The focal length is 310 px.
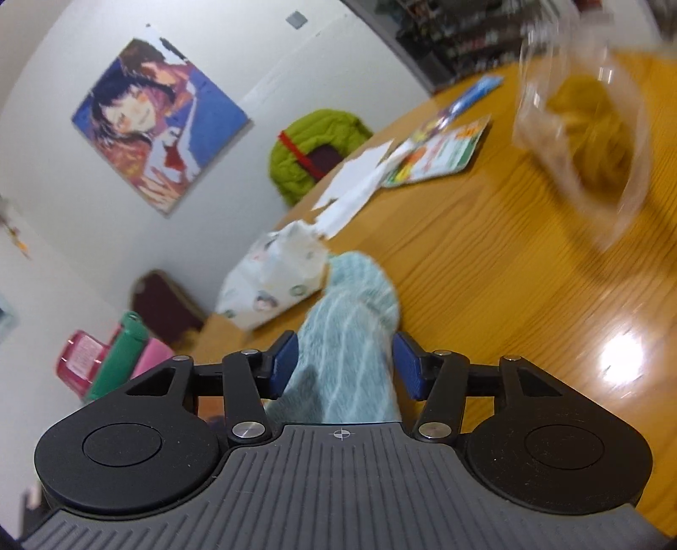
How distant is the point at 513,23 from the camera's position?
177.5 centimetres

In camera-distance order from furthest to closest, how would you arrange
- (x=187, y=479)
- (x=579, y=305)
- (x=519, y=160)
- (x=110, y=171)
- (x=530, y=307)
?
(x=110, y=171) > (x=519, y=160) > (x=530, y=307) > (x=579, y=305) > (x=187, y=479)

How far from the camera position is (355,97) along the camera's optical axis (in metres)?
1.508

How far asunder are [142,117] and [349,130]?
43.38 inches

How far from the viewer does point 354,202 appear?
0.479m

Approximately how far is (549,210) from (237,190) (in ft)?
5.168

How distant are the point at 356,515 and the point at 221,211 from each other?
5.611 ft

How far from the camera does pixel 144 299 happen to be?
156.8 cm

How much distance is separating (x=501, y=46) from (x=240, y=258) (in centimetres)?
287.5

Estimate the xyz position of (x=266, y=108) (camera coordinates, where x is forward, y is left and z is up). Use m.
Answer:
(1.432, 0.406, 0.806)

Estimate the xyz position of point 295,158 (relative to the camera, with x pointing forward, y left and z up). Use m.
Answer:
(1.396, 0.236, 0.504)

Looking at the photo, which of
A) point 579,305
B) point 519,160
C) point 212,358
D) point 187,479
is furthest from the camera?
point 212,358

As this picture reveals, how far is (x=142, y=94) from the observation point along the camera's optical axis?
1.220 metres

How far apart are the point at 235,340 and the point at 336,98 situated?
142.2 cm

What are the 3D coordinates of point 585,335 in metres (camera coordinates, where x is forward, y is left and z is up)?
(0.131, -0.128, -0.037)

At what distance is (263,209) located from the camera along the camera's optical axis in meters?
1.623

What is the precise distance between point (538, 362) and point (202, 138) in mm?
1676

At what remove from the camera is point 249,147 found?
148.3 centimetres

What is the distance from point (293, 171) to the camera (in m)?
1.411

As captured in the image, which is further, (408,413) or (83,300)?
(83,300)

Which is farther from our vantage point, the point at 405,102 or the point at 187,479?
the point at 405,102

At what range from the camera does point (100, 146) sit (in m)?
1.247
